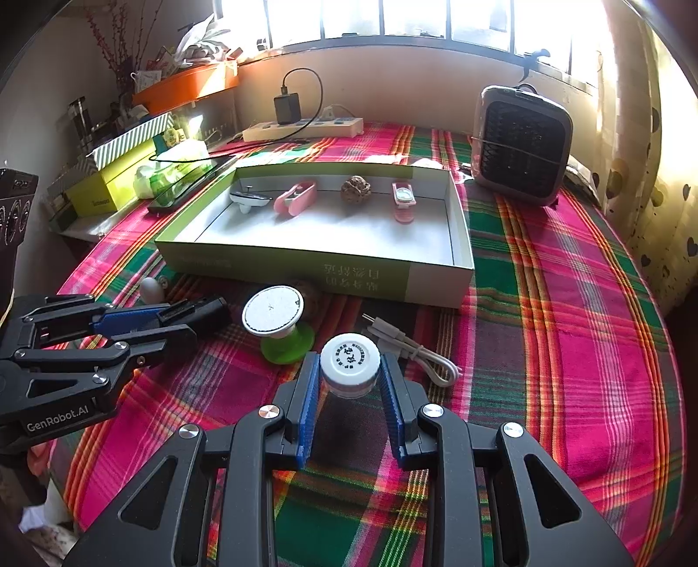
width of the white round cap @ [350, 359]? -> The true width of the white round cap @ [350, 359] is 0.025 m.
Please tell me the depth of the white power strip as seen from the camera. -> The camera sees the white power strip at a depth of 0.420 m.
